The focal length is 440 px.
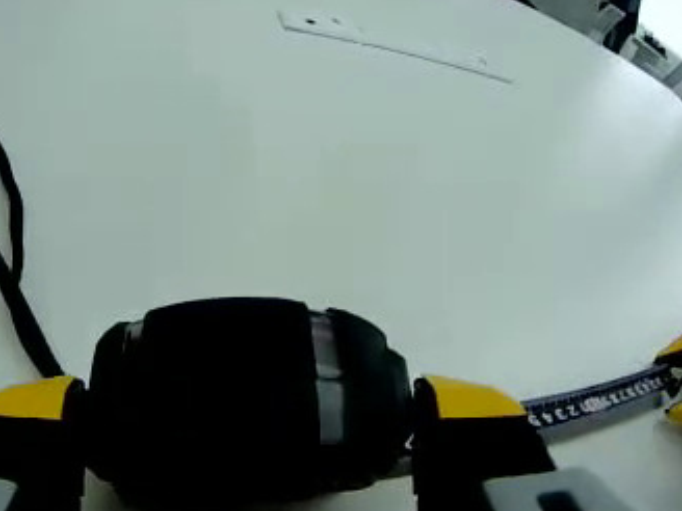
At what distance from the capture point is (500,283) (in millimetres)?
245

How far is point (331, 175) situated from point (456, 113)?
173mm

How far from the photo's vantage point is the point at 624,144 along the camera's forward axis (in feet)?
1.695

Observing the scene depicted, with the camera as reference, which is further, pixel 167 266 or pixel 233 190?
pixel 233 190

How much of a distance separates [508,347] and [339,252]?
0.339 ft

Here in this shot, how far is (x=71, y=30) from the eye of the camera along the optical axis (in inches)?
10.28

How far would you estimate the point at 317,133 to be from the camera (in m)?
0.273

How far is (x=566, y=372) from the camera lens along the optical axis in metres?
0.220

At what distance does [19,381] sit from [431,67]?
0.432 meters

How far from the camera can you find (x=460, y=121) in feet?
1.166

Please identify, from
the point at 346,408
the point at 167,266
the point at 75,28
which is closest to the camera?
the point at 346,408

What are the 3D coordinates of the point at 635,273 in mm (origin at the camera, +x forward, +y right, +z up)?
(311, 250, -26)

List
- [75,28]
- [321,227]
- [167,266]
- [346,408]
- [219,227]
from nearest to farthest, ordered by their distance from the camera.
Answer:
1. [346,408]
2. [167,266]
3. [219,227]
4. [321,227]
5. [75,28]

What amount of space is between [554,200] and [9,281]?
0.363 metres

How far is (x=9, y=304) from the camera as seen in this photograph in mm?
128

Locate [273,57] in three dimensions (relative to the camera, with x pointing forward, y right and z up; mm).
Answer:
(322, -51, 158)

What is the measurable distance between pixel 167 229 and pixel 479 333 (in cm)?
16.1

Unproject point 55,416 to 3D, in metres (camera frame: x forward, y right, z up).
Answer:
(0.078, -0.061, -0.039)

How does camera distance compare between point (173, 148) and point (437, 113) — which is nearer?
point (173, 148)

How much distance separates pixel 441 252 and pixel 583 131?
0.364 metres

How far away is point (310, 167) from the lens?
0.251 metres

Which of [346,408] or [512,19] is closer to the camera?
[346,408]

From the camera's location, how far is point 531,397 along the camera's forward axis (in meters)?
0.202
